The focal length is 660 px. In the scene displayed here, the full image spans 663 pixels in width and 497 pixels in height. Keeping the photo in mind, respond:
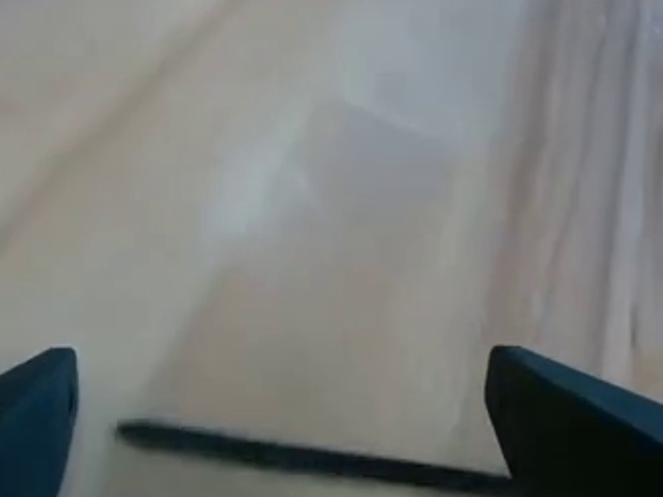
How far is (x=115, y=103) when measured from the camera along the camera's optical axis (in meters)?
0.16

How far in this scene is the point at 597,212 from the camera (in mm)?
189

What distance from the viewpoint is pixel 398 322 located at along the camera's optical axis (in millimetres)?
147

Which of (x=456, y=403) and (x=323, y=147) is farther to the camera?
(x=323, y=147)

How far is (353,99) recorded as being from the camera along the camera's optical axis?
0.19 metres

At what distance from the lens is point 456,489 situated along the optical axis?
5.02 inches

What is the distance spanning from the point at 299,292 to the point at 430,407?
3.7cm

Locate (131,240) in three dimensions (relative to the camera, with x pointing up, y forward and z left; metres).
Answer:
(0.002, 0.139, 0.044)

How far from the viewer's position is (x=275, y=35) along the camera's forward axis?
0.20m

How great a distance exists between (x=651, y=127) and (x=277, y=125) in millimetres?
127

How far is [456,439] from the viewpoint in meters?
0.13

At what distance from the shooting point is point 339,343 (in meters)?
0.14

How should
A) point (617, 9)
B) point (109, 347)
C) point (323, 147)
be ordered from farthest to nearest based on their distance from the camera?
1. point (617, 9)
2. point (323, 147)
3. point (109, 347)

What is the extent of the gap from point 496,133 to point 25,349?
144mm

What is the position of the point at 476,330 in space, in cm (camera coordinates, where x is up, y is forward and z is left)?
(-1.9, 15.2, -3.3)

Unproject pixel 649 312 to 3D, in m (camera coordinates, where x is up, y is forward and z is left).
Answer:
(-0.016, 0.172, -0.079)

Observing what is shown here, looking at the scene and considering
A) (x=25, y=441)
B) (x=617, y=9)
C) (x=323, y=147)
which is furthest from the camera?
(x=617, y=9)

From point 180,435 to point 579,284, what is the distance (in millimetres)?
108

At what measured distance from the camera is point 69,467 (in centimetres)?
10.8

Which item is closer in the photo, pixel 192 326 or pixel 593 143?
pixel 192 326

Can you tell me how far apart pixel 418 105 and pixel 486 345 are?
8.0 cm

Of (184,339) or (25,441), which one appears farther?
(184,339)
